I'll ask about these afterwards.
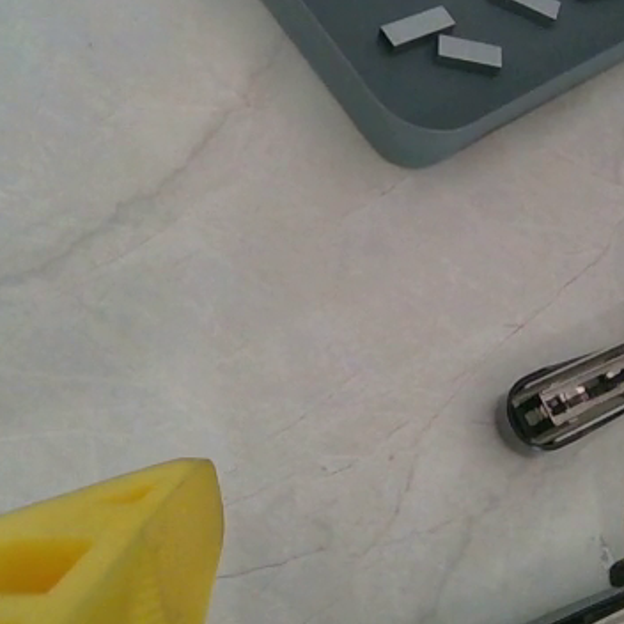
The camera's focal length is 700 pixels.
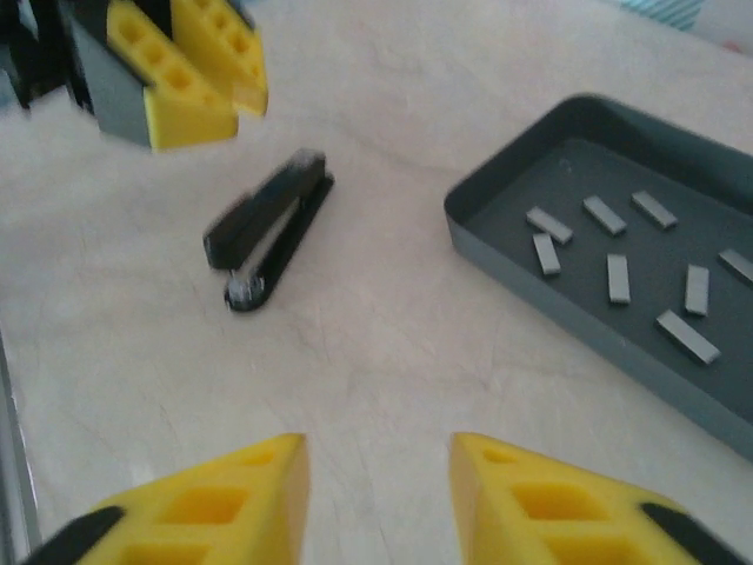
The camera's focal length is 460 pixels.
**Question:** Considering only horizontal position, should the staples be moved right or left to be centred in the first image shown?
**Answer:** left

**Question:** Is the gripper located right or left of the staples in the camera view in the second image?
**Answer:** left

